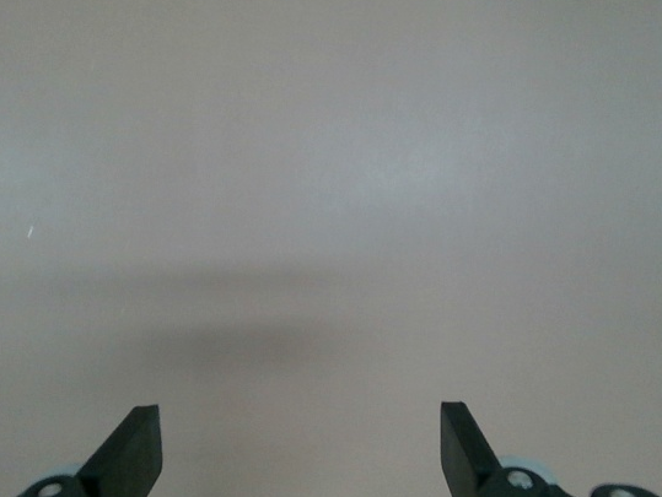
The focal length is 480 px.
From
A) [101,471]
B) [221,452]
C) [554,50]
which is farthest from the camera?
[221,452]

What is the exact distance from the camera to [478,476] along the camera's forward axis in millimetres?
112

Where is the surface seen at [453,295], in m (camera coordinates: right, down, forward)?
(0.156, 0.059, 0.605)

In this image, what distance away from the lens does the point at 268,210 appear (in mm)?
593

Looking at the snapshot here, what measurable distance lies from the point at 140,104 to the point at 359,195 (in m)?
0.292

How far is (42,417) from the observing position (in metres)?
0.610

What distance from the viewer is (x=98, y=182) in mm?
584

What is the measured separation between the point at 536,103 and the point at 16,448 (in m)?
0.791

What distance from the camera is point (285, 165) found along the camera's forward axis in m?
0.588

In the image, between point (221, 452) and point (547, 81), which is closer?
point (547, 81)

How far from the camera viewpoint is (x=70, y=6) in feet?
1.862

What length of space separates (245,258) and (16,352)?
0.315 metres

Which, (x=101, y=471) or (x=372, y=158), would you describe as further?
(x=372, y=158)

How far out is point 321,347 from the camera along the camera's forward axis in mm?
611

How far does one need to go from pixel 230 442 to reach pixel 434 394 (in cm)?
27.1

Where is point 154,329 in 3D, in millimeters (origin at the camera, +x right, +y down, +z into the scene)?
(-225, 103, 605)

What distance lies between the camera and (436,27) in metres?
0.577

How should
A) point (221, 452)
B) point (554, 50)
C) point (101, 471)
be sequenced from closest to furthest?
point (101, 471) < point (554, 50) < point (221, 452)

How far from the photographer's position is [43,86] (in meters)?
0.574

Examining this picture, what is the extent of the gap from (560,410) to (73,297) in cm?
64.1

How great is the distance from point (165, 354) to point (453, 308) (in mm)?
372

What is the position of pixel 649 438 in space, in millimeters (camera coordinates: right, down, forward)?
(416, 249, 620)
